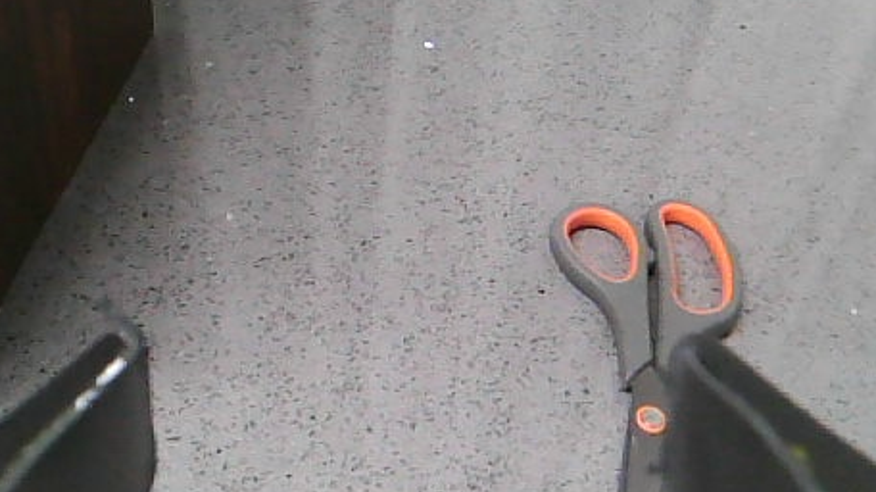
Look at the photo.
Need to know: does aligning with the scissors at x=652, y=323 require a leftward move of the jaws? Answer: No
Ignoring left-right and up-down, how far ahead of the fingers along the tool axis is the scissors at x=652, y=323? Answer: 21.8 cm
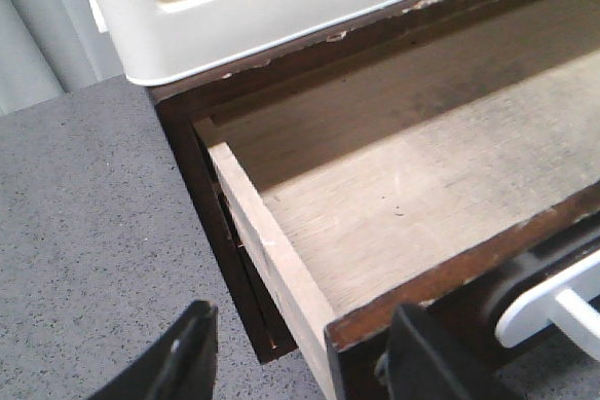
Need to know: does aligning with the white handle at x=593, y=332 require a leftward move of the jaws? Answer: No
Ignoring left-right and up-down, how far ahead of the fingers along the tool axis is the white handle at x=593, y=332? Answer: 3.2 cm
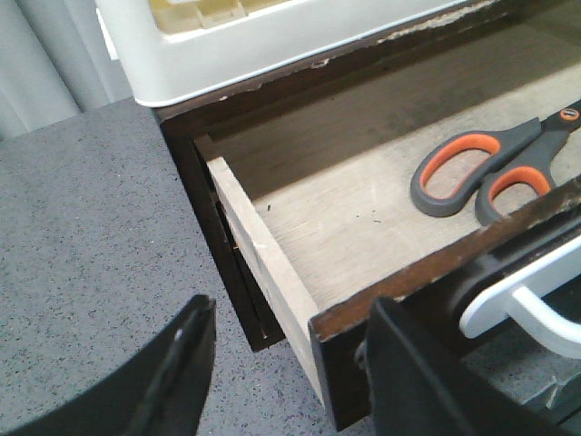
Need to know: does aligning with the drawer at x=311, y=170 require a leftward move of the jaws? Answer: No
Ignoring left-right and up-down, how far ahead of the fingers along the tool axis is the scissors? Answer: 17.3 cm
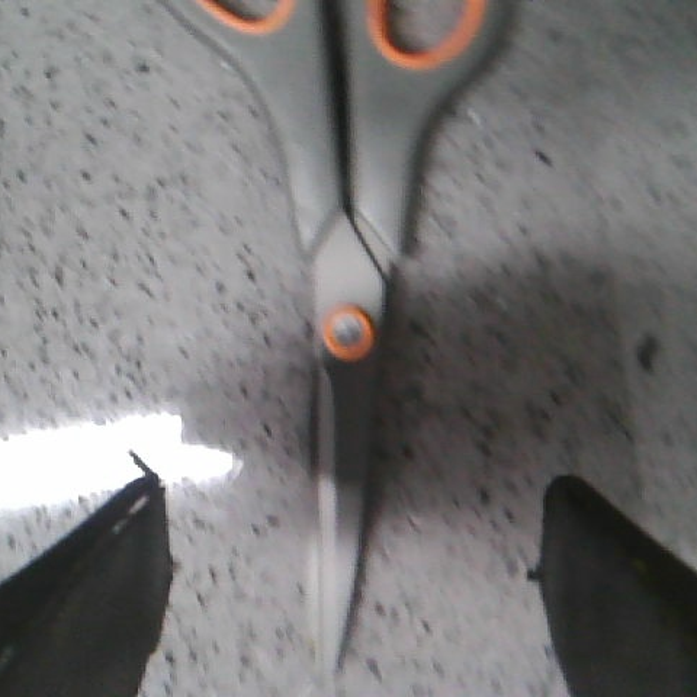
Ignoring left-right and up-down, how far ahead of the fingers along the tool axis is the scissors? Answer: 5.8 cm
